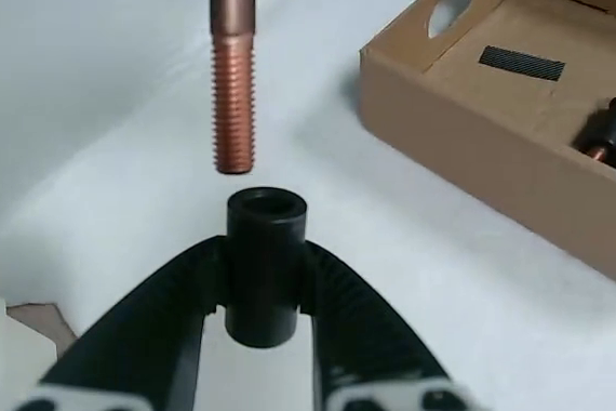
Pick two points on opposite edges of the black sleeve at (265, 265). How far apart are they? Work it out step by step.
True size ≈ 4.5 cm
Edges: (259, 347), (271, 187)
Size in the image = √((271 - 259)² + (347 - 187)²) = 160 px
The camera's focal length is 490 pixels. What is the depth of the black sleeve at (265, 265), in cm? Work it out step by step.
Distance from the camera = focal length · true size / size in the image = 490 · 4.5 / 160 = 13.8 cm
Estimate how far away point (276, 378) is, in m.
0.241
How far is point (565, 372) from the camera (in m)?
0.223
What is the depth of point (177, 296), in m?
0.110
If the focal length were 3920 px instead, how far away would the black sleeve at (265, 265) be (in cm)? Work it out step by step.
Distance from the camera = focal length · true size / size in the image = 3920 · 4.5 / 160 = 110.2 cm
